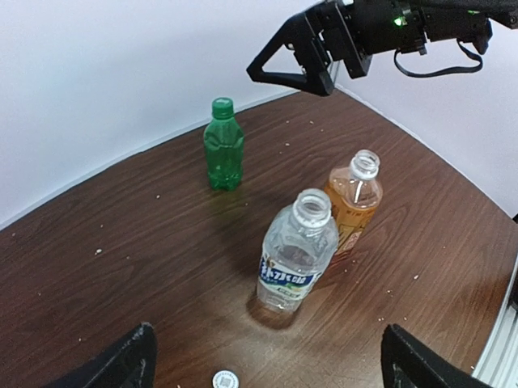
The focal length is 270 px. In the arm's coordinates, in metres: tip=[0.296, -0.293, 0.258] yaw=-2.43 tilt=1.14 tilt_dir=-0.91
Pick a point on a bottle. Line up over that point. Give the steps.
Bottle: at (301, 238)
Where the gripper would land: (248, 381)
Gap right in the image ~ 0.035 m
Gap up in the image ~ 0.103 m
Image right, in the arm's axes = (cos(yaw), sin(yaw)) = (cos(-2.43), sin(-2.43)) = (-0.757, -0.653)
Image up, in the arm's axes = (-sin(yaw), cos(yaw)) = (0.653, -0.757)
Move = gap right * image right + gap up * image up = 0.035 * (-0.757, -0.653) + 0.103 * (0.653, -0.757) = (0.041, -0.101) m
New position = tip + move = (0.296, -0.293) + (0.041, -0.101) = (0.337, -0.394) m
Length of the move = sqrt(0.041**2 + (-0.101)**2) = 0.109 m
Already lined up (within 0.02 m)? 0.109 >= 0.02, so no
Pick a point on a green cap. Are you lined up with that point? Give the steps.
Green cap: at (222, 105)
Where the gripper would land: (248, 381)
Gap right in the image ~ -0.055 m
Gap up in the image ~ 0.309 m
Image right, in the arm's axes = (cos(yaw), sin(yaw)) = (cos(-2.43), sin(-2.43)) = (-0.757, -0.653)
Image up, in the arm's axes = (-sin(yaw), cos(yaw)) = (0.653, -0.757)
Move = gap right * image right + gap up * image up = -0.055 * (-0.757, -0.653) + 0.309 * (0.653, -0.757) = (0.243, -0.198) m
New position = tip + move = (0.296, -0.293) + (0.243, -0.198) = (0.539, -0.491) m
Length of the move = sqrt(0.243**2 + (-0.198)**2) = 0.313 m
Lined up (within 0.02 m)? 0.313 >= 0.02, so no
